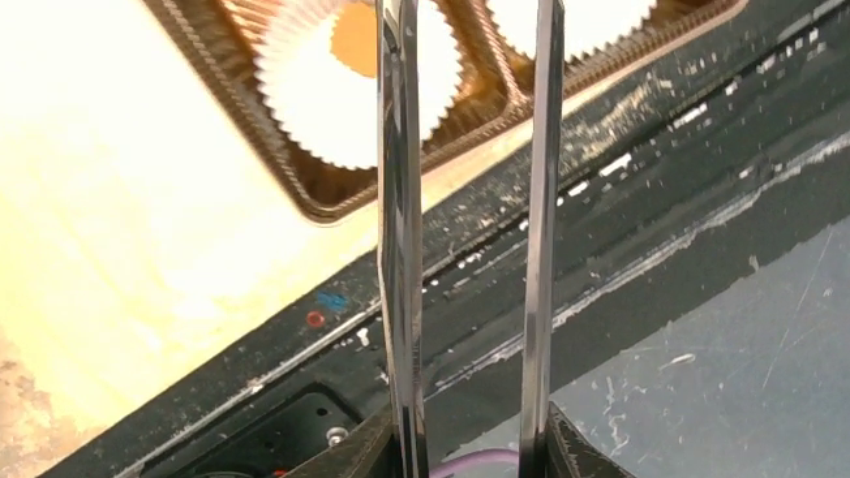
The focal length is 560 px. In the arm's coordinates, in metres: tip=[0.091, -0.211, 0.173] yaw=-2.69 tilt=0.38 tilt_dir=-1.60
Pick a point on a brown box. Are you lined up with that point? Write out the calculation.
Brown box: pixel (314, 193)
Spot straight below the gripper: (429, 207)
Offset right in the image ≈ -0.049 m
Offset up in the image ≈ 0.026 m
Image right, in the arm's axes = (cos(yaw), sin(yaw)) = (cos(-2.69), sin(-2.69)) = (-0.900, -0.436)
Image up, in the arm's axes = (-sin(yaw), cos(yaw)) = (0.436, -0.900)
Move = offset right × image right + offset up × image up = -0.049 × (-0.900, -0.436) + 0.026 × (0.436, -0.900) = (0.055, -0.002) m
Target = tip + move = (0.091, -0.211) + (0.055, -0.002) = (0.146, -0.213) m
Length of the move = √(0.055² + (-0.002)²) = 0.055 m
Lined up (within 0.02 m)? 0.055 ≥ 0.02, so no
